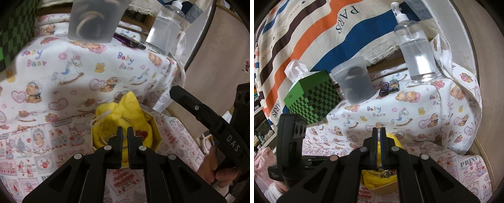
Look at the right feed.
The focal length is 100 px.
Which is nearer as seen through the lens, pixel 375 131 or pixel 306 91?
pixel 375 131

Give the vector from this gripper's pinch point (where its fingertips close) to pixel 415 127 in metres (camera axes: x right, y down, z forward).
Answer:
(0.085, 0.015, 0.073)

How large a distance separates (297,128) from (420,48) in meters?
0.28

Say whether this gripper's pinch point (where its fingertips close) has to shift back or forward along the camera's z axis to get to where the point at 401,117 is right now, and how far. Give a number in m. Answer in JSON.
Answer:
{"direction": "forward", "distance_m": 0.065}

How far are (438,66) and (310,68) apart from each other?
0.42m

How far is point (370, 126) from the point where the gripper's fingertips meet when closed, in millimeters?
109

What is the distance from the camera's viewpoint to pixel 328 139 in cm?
29.7

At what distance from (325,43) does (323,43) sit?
1.2 centimetres

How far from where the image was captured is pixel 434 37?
14.8 centimetres

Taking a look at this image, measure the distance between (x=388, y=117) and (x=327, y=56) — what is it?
0.912 feet

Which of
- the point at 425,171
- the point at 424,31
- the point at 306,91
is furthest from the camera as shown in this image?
the point at 306,91

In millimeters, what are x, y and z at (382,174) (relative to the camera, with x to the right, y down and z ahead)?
(9, 136, 152)

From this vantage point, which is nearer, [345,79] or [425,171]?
[425,171]

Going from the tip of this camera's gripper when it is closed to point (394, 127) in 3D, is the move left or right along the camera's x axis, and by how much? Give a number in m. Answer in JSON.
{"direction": "right", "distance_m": 0.037}

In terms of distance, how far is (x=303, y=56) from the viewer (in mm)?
246

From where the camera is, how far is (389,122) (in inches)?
8.22

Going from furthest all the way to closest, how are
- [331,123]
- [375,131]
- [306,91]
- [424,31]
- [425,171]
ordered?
1. [331,123]
2. [306,91]
3. [424,31]
4. [375,131]
5. [425,171]

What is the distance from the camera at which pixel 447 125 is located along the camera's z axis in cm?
16.2

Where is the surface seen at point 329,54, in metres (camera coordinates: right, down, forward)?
(-0.160, -0.169, 0.254)

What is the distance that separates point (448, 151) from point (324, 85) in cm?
40.0

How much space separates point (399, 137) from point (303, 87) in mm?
290

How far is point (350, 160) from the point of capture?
0.06 m

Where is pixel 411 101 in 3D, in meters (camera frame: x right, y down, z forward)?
(0.065, -0.007, 0.177)

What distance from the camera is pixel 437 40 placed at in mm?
138

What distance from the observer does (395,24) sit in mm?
184

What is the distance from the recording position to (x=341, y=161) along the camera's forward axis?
6.5cm

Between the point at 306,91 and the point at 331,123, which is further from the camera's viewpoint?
the point at 331,123
